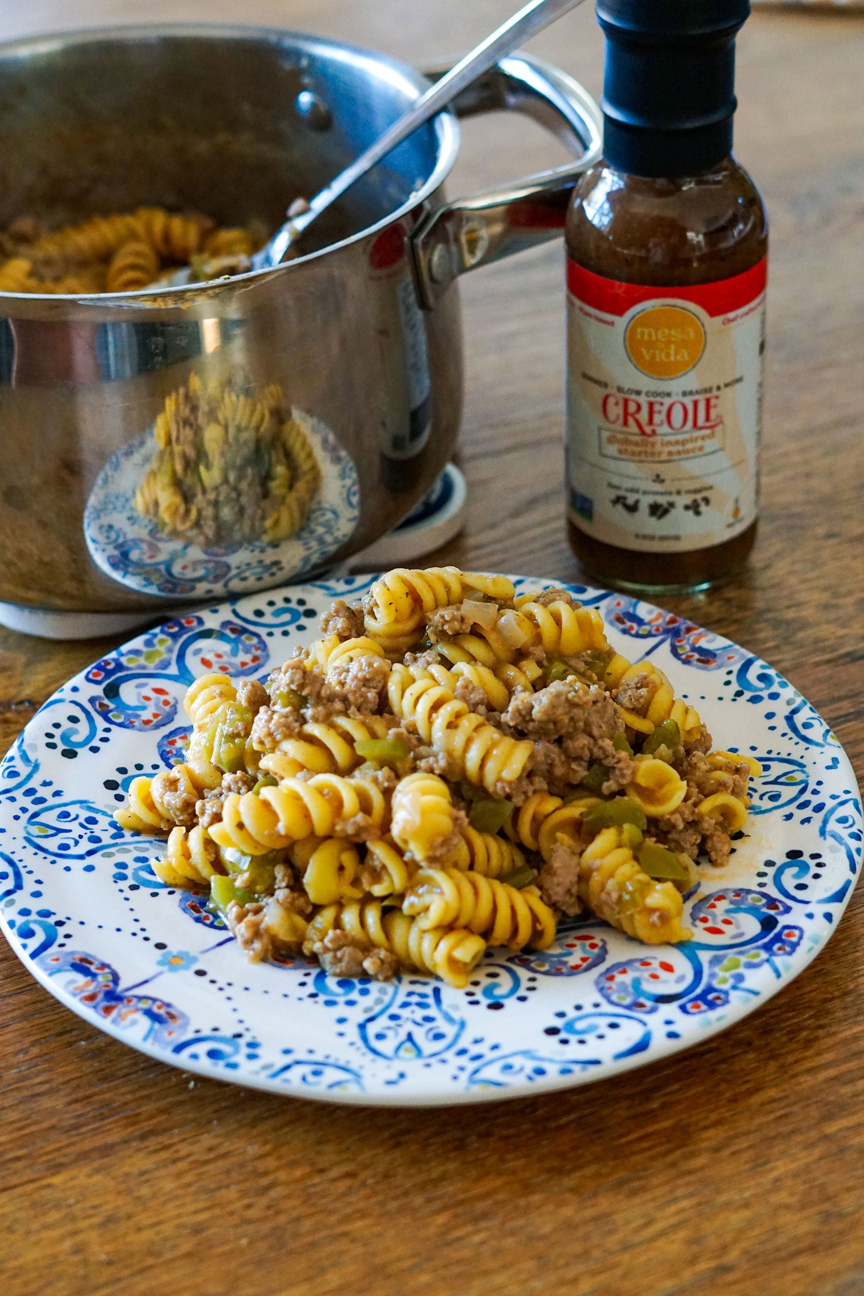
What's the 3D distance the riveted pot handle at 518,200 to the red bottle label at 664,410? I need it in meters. about 0.083 meters
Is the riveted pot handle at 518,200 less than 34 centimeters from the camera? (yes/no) no
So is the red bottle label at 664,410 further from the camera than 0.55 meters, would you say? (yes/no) yes
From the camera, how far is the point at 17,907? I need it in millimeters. about 586 millimeters
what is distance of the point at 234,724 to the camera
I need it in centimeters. about 62.5 centimeters
